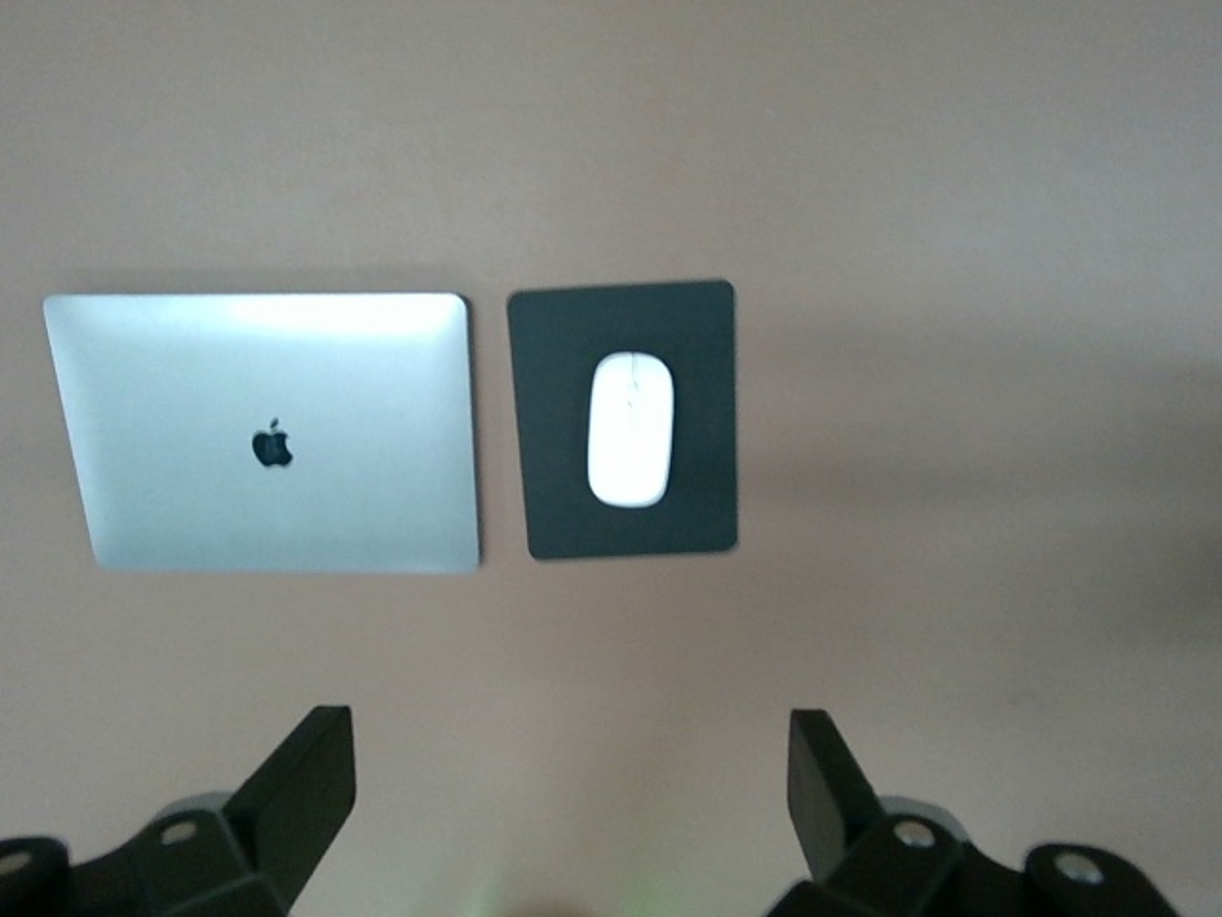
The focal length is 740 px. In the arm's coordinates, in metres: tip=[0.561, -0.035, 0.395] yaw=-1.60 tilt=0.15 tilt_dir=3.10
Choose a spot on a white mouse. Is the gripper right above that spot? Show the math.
White mouse: at (634, 386)
Going straight down, the gripper lands at: (603, 431)
Offset right in the picture ≈ 0.023 m
Offset up in the picture ≈ 0.032 m
Picture right, in the arm's axes = (cos(yaw), sin(yaw)) = (cos(-1.60), sin(-1.60)) = (-0.029, -1.000)
Picture up, in the arm's axes = (-sin(yaw), cos(yaw)) = (1.000, -0.029)
Move = offset right · picture right + offset up · picture up = 0.023 · (-0.029, -1.000) + 0.032 · (1.000, -0.029) = (0.031, -0.024) m
Goal = tip + move = (0.561, -0.035) + (0.031, -0.024) = (0.592, -0.059) m
Length of the move = √(0.031² + (-0.024)²) = 0.039 m
Lined up (within 0.02 m)? 0.039 ≥ 0.02, so no
